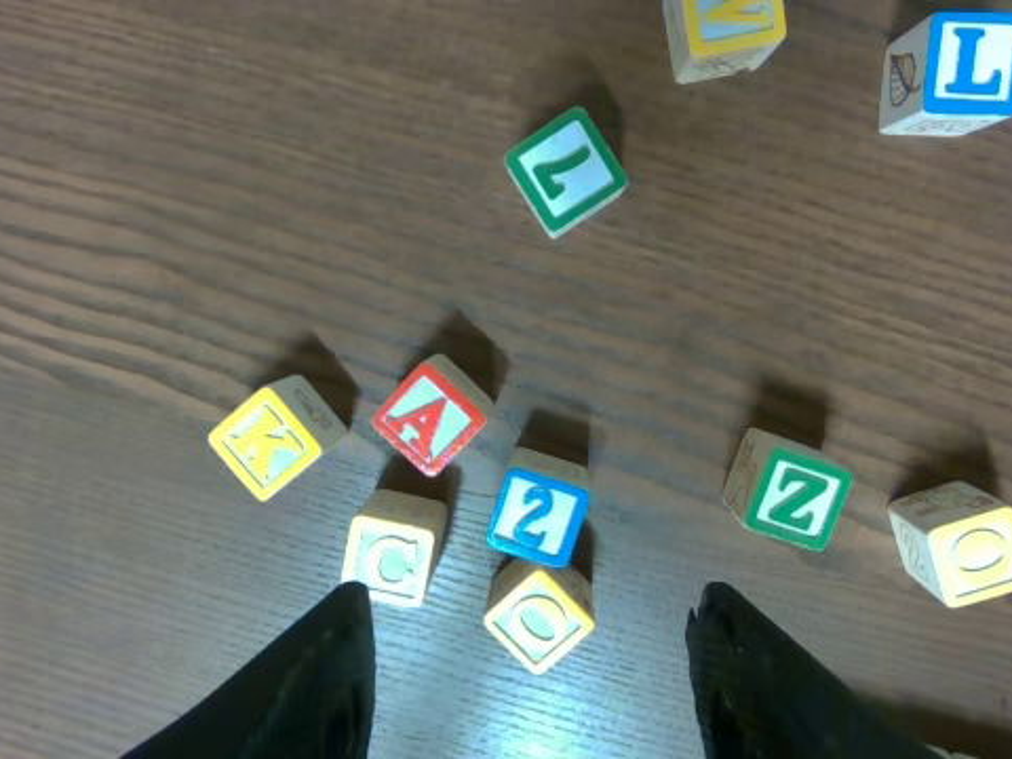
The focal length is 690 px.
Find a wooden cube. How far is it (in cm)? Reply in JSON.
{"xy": [954, 526], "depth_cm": 22.8}
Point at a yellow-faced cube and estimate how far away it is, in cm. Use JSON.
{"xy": [542, 612], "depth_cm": 23.9}
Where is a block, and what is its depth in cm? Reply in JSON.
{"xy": [954, 83], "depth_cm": 20.9}
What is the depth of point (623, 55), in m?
0.240
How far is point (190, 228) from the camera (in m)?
0.255
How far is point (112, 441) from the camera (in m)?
0.268
